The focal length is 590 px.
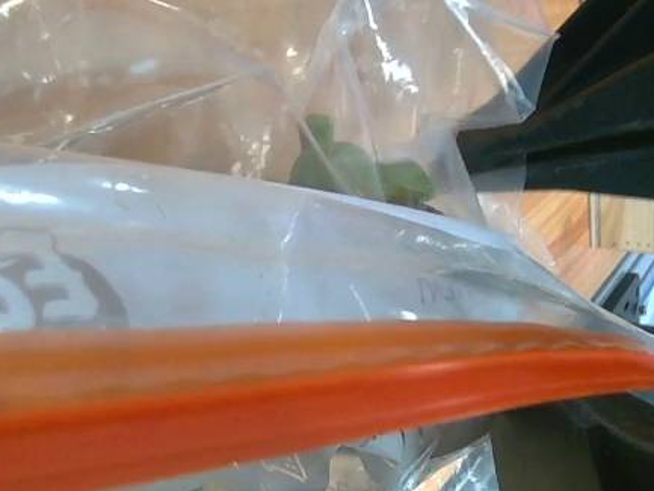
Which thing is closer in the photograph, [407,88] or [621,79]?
[621,79]

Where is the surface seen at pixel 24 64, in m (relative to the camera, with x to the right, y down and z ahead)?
(-0.062, -0.037, 0.124)

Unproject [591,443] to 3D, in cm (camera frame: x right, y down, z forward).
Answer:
(3.6, 2.7, 7.9)

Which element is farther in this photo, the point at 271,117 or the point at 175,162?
the point at 271,117

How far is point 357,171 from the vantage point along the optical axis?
197mm

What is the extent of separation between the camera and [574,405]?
0.286 ft

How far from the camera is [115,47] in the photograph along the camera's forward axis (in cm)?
13.8

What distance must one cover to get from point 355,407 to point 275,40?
5.24 inches

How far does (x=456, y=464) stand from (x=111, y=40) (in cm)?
25.2

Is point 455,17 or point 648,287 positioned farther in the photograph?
point 648,287

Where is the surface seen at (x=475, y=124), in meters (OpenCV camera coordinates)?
(0.043, -0.035, 0.171)

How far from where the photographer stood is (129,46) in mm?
140

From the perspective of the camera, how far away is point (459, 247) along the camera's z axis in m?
0.107

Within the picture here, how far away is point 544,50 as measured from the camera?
0.571 feet

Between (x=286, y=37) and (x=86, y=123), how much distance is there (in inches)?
2.74

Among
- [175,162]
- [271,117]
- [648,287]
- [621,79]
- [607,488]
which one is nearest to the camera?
[607,488]

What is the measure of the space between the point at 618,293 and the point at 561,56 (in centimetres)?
37.0

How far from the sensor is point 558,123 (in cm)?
14.6

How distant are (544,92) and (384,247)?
0.093 meters

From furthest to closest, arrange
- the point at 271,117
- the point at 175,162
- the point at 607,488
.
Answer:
the point at 271,117
the point at 175,162
the point at 607,488

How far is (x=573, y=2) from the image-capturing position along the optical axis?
352mm

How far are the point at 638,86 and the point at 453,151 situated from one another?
0.054 meters

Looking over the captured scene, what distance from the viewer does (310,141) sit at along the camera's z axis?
0.612ft
